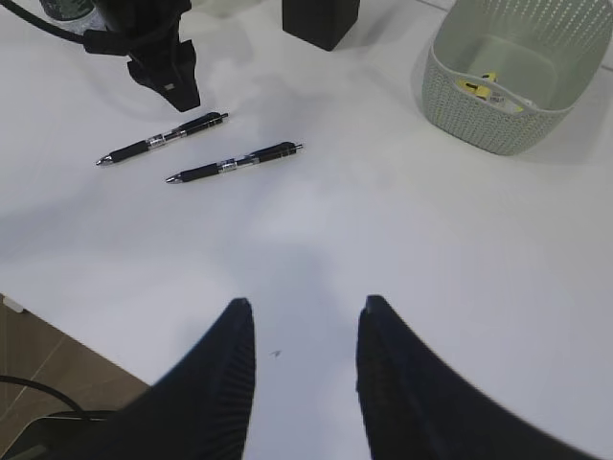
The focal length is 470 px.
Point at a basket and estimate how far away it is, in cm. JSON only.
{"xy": [511, 62], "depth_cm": 58.4}
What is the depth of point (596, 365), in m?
0.407
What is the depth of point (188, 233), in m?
0.460
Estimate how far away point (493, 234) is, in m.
0.467
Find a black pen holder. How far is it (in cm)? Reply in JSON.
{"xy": [318, 21], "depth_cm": 56.0}
